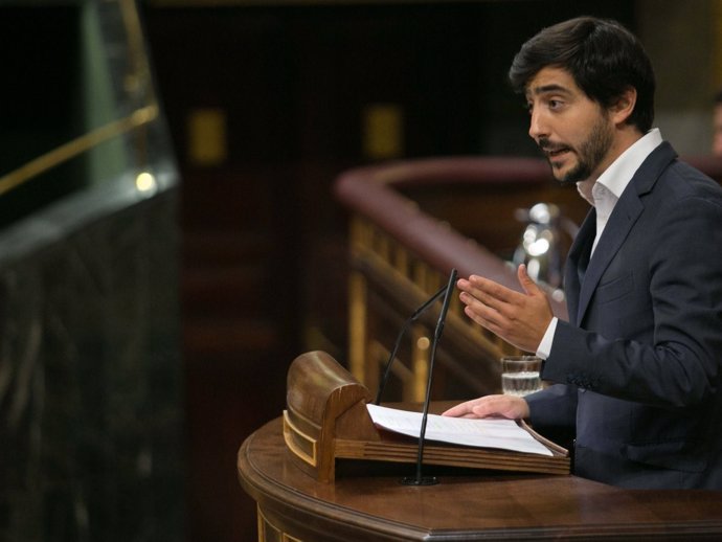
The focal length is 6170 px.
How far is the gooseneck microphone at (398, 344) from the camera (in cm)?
948.5
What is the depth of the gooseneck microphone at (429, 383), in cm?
930.0
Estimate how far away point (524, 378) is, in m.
10.07
